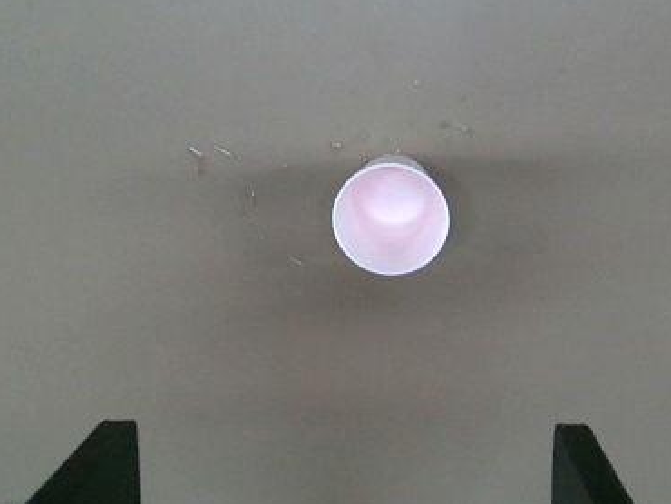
Say how far the tool tip is from the pink cup at x=390, y=213. Answer: 37.1 cm.
